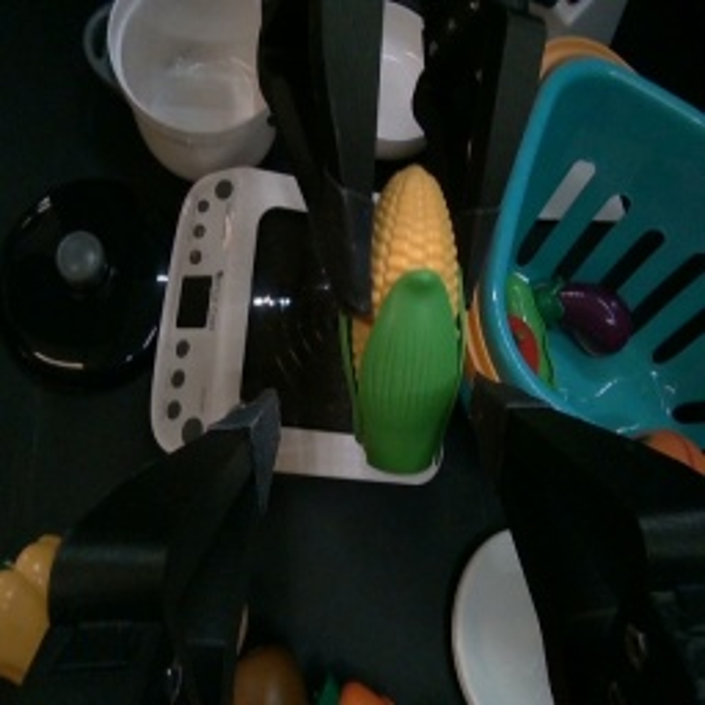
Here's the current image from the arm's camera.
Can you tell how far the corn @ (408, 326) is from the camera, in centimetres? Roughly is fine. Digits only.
12
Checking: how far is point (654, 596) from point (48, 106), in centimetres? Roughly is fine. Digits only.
43
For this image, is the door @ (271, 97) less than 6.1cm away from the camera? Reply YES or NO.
Can't see any door
